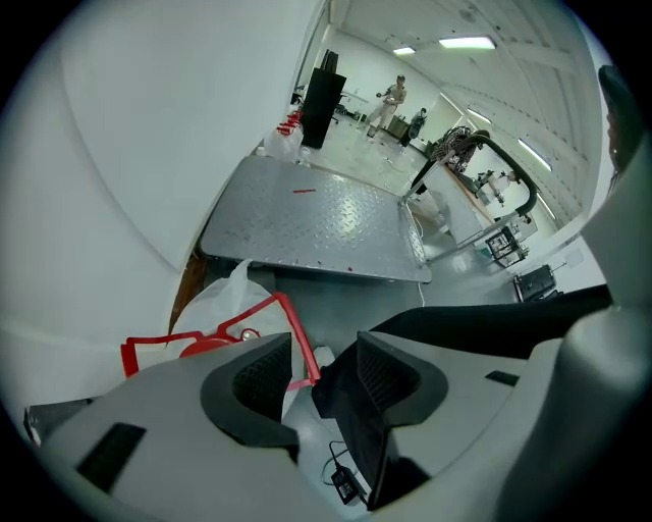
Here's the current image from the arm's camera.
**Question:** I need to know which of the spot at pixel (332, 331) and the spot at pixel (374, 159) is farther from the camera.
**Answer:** the spot at pixel (374, 159)

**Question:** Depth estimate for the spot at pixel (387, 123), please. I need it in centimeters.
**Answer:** 430.1 centimeters

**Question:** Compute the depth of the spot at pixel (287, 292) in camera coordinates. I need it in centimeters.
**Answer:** 65.6 centimeters

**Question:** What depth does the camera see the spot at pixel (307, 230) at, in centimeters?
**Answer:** 60.4 centimeters

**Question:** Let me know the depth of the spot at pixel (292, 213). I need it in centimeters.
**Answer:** 61.9 centimeters

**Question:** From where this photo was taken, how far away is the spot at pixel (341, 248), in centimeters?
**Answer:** 62.3 centimeters

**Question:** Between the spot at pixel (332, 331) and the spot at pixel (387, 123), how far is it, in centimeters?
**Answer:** 684.1 centimeters

